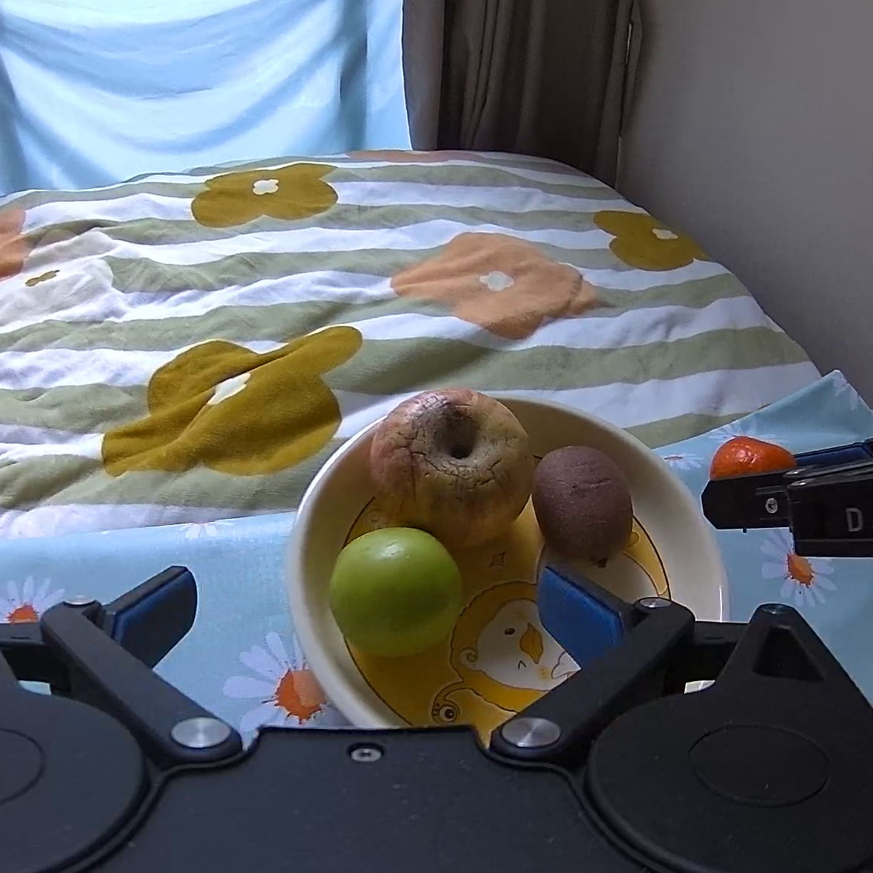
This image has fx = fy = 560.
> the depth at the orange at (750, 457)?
171 millimeters.
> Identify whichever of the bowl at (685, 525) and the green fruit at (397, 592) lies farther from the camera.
The bowl.
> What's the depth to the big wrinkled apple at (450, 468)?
223 millimeters.
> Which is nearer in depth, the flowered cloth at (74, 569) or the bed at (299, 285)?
The flowered cloth.
